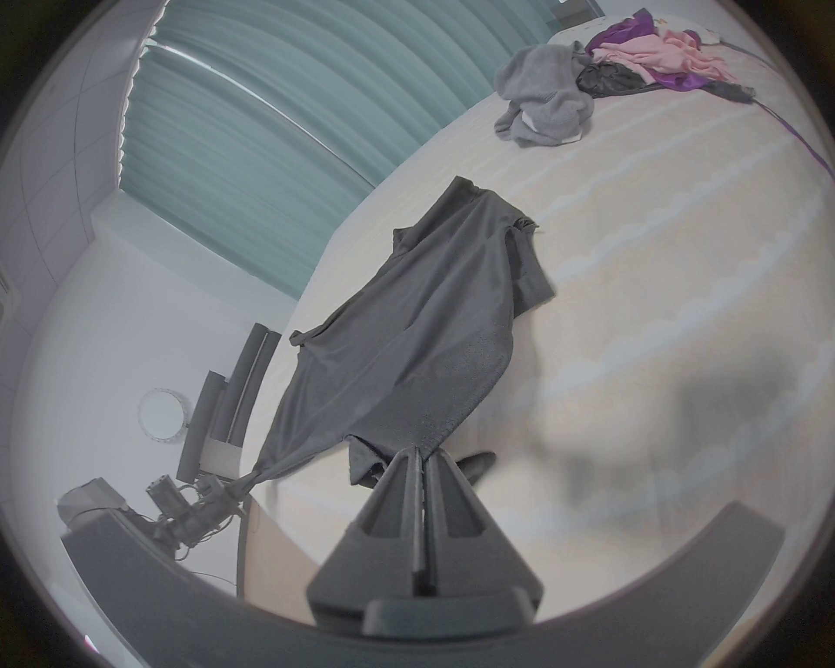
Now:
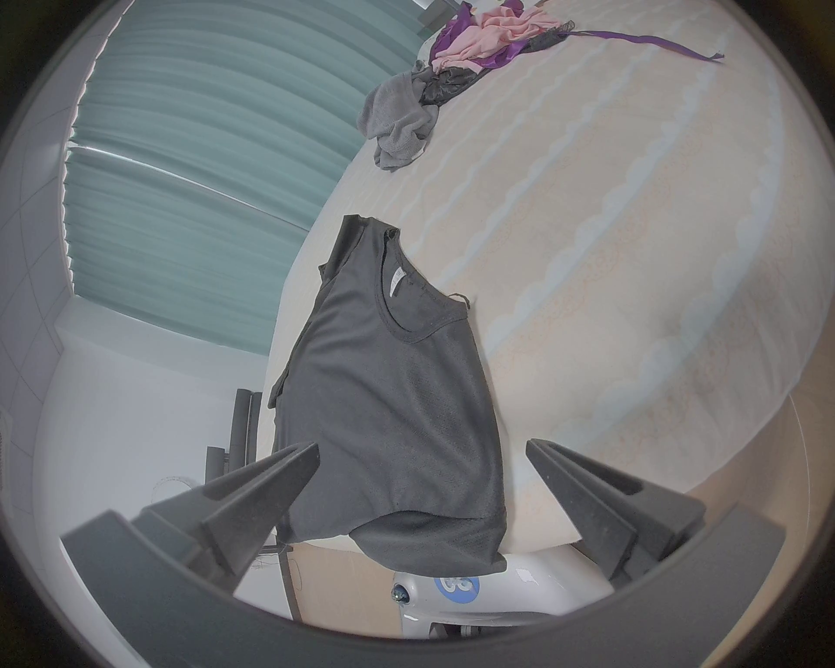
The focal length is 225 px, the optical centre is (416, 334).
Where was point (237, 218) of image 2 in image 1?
[305, 153]
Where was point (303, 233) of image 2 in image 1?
[368, 189]
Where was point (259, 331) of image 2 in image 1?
[294, 273]
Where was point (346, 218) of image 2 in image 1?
[457, 180]
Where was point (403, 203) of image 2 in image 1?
[552, 191]
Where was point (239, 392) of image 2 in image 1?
[256, 326]
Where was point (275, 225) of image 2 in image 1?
[342, 172]
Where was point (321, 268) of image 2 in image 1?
[398, 232]
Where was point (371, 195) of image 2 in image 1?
[484, 165]
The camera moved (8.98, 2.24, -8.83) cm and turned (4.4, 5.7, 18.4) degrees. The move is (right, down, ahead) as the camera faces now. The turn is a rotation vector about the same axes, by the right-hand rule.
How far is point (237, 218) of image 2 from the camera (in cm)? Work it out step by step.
Match in image 1: (305, 153)
Lens distortion: too large to triangulate
Depth by eye ≈ 124.2 cm
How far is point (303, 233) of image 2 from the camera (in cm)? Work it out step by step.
Match in image 1: (368, 189)
Lens distortion: too large to triangulate
Depth by eye ≈ 152.0 cm
